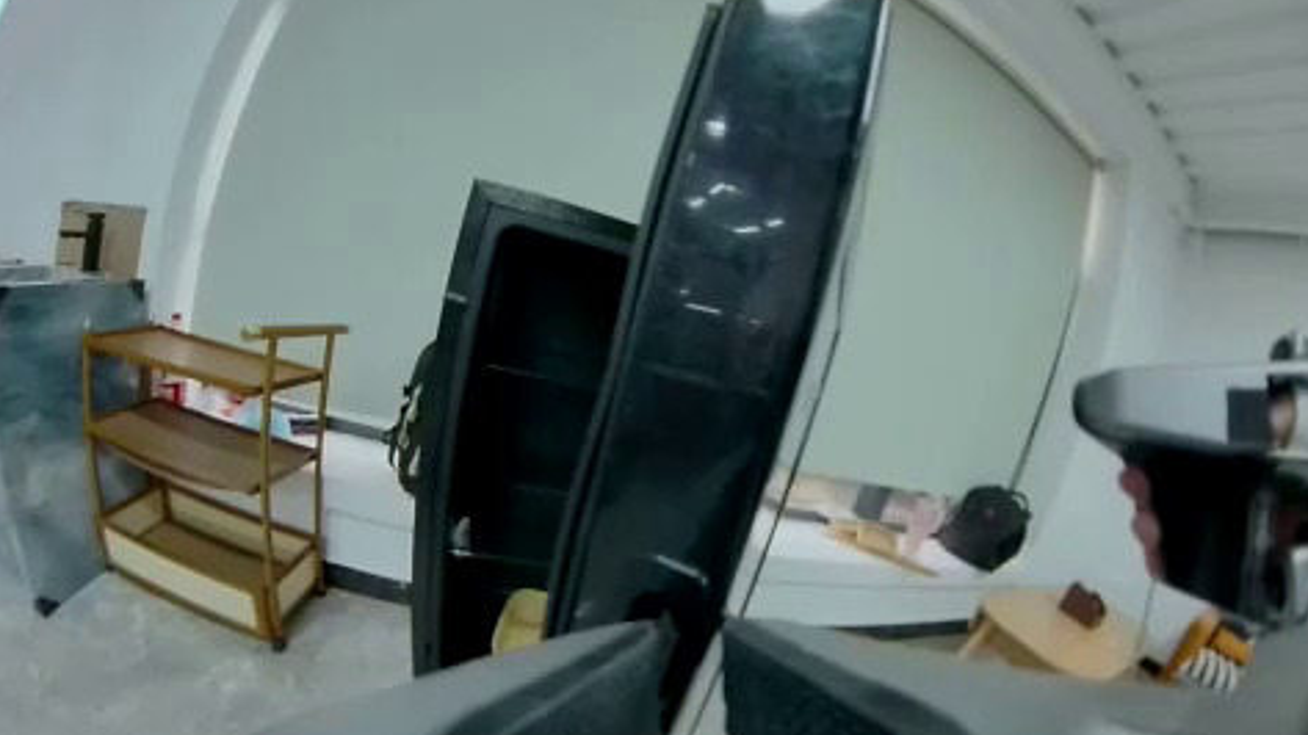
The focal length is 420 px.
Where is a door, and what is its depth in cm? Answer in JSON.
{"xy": [742, 299], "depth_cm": 9.3}
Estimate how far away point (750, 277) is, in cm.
9.2
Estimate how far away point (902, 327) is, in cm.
140.3
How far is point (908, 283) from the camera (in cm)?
136.0
